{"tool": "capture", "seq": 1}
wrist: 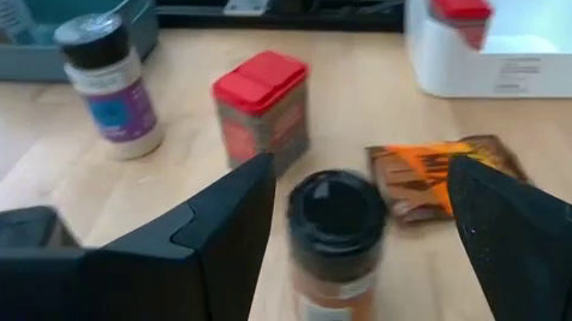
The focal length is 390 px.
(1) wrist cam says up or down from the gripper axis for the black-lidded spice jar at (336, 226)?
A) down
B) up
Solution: A
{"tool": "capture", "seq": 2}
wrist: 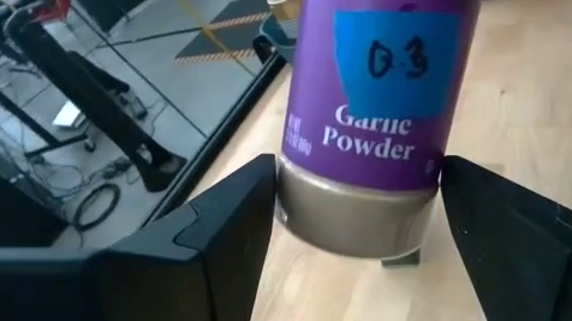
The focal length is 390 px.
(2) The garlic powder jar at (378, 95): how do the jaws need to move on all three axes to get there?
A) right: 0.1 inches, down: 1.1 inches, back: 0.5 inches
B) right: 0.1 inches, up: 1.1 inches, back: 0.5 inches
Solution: B
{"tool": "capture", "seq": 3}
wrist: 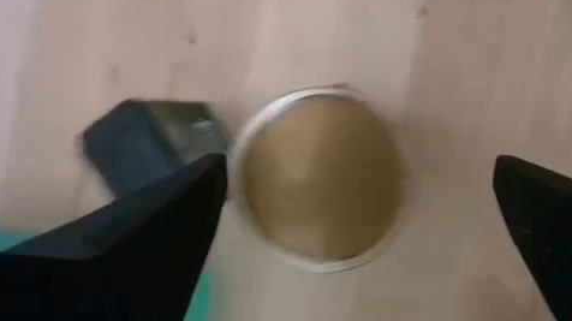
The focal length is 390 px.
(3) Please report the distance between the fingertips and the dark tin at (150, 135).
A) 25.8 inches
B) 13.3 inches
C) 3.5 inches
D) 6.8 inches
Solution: C
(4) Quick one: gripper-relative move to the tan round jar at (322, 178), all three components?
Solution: Left: 0.4 inches, down: 0.3 inches, forward: 0.4 inches.
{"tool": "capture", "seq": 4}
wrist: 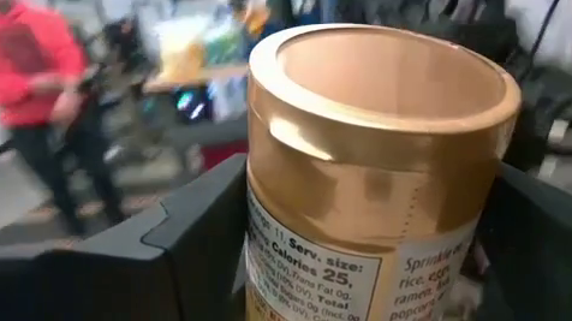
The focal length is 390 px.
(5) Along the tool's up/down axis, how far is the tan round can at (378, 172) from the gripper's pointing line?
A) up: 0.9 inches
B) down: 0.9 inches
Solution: A
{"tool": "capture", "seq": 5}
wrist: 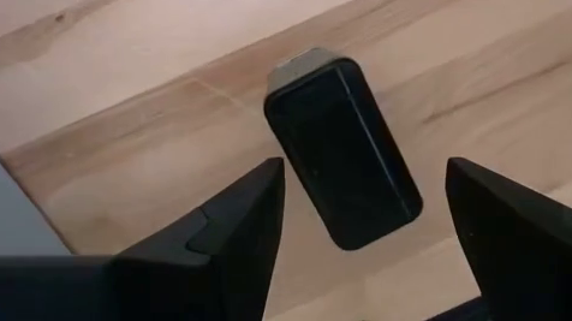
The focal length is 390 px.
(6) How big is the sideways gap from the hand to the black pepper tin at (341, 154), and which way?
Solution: Left: 0.2 inches.
